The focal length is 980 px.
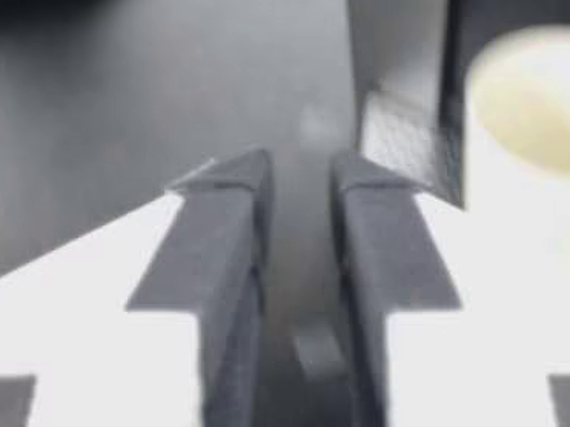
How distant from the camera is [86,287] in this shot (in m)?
0.077

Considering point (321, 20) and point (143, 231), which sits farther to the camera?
point (321, 20)

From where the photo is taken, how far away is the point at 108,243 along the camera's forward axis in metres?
0.087

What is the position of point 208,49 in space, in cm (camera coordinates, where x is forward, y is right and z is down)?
(58.2, -4.6, -9.8)

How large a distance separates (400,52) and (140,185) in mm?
155

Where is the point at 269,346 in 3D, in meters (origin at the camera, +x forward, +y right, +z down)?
(0.457, -0.007, 0.062)

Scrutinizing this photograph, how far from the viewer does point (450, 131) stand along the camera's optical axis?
0.490m

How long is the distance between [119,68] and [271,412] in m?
0.243

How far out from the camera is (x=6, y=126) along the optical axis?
0.552 metres

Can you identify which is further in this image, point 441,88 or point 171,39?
point 171,39

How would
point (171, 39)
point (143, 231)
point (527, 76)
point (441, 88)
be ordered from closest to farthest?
point (143, 231), point (527, 76), point (441, 88), point (171, 39)

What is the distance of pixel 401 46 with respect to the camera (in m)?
0.465

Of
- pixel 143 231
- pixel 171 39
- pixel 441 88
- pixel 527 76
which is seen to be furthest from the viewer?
pixel 171 39

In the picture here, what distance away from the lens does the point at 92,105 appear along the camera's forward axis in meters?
0.559

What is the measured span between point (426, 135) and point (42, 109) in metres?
0.221

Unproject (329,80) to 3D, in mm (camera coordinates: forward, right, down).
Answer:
(562, 26, -77)

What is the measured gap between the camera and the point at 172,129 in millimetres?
544

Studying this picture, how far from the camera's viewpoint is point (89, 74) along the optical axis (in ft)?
1.885

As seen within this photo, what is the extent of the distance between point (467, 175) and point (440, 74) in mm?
76

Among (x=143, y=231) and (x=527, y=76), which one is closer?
(x=143, y=231)

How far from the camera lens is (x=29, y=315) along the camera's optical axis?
0.072 meters

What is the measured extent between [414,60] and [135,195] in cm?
16.1

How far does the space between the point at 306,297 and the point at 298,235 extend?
0.037 m
